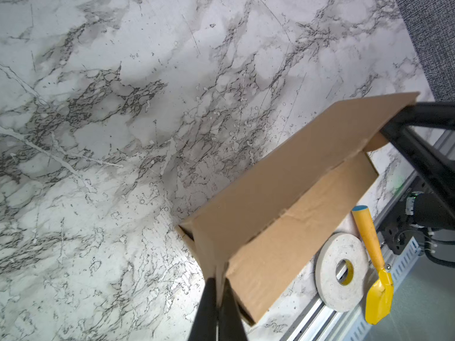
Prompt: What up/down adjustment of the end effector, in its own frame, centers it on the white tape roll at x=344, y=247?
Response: 16.4 centimetres down.

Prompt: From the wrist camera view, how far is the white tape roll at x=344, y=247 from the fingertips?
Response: 33.4 centimetres.

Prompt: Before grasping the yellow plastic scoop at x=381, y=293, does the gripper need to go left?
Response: No.

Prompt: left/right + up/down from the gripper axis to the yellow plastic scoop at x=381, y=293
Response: 28.7 centimetres to the right, 23.1 centimetres down.

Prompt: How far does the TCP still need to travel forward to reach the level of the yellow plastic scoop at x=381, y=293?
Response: 15.5 centimetres.

